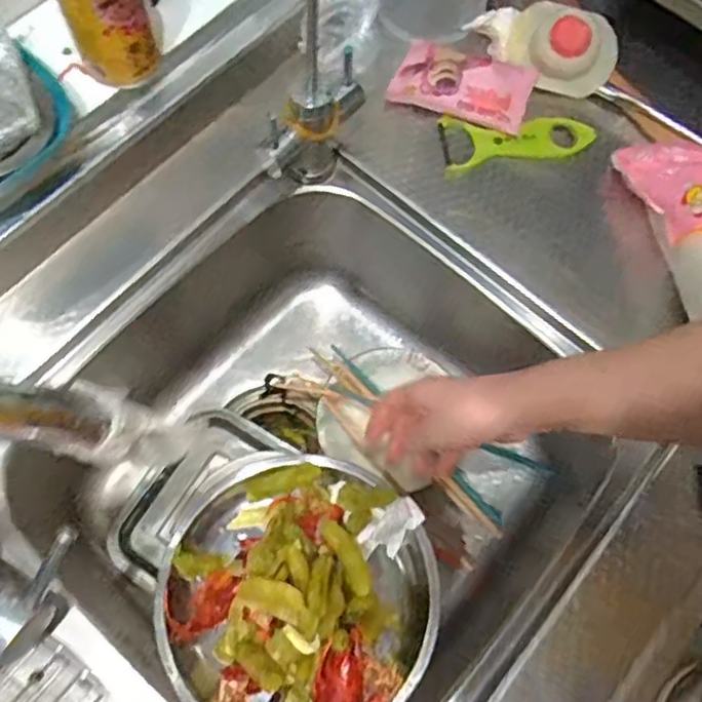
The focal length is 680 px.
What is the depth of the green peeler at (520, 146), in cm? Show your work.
Opposite edges: (440, 138), (596, 138)
Real size ≈ 14.6 cm
Size in pixels = 596 − 440 = 156 px
Depth = focal length × real size / size in pixels = 680 × 14.6 / 156 = 63.6 cm
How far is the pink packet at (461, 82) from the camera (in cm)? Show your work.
Opposite edges: (397, 69), (527, 104)
Real size ≈ 12.8 cm
Size in pixels = √((527 − 397)² + (104 − 69)²) = 135 px
Depth = focal length × real size / size in pixels = 680 × 12.8 / 135 = 64.5 cm
